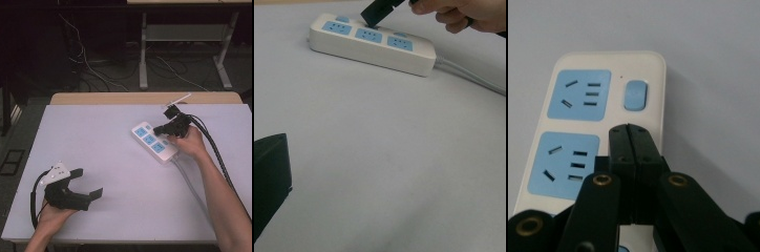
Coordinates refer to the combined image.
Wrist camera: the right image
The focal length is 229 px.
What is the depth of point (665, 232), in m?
0.06
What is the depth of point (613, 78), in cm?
13.4
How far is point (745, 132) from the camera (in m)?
0.13
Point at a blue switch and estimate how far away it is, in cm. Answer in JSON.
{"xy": [636, 95], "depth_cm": 12.5}
